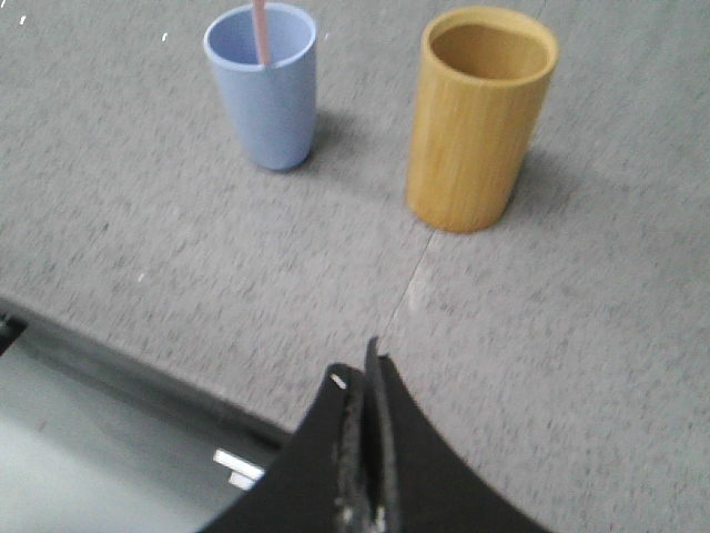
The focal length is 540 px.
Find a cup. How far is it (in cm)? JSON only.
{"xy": [270, 100], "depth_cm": 38.4}
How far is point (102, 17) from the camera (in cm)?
60.6
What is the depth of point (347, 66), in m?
0.546
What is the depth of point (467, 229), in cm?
40.7
